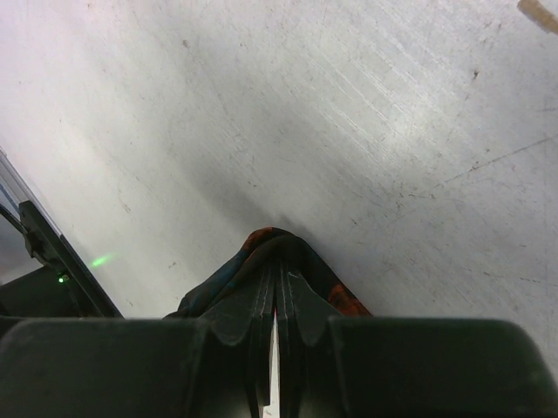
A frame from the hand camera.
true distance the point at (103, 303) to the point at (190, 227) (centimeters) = 20.1
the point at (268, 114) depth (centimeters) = 13.4
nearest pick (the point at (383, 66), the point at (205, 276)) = point at (383, 66)
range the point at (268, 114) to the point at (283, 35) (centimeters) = 2.9
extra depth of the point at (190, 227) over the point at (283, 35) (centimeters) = 7.9
